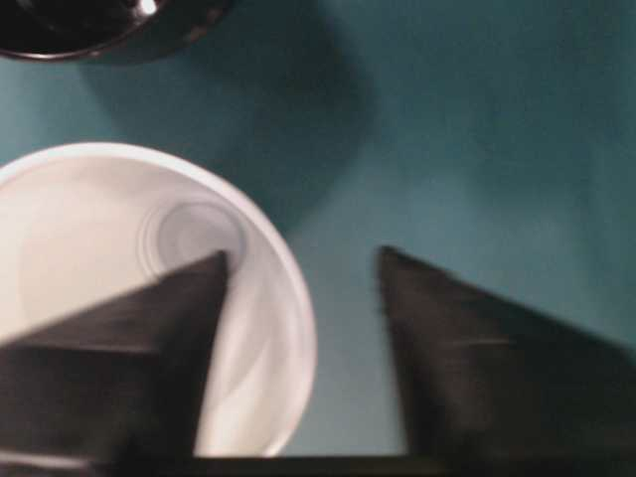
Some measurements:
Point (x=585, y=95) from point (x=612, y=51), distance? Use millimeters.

They're about 15 millimeters apart.

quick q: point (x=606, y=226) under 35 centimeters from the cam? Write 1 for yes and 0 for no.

1

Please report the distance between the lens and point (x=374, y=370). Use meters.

Somewhere near 0.212 meters.

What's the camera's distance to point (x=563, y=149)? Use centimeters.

Somewhere near 19.2 centimeters.

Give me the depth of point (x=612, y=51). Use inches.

I'd say 7.2 inches.

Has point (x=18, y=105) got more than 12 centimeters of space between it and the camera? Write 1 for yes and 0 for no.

1

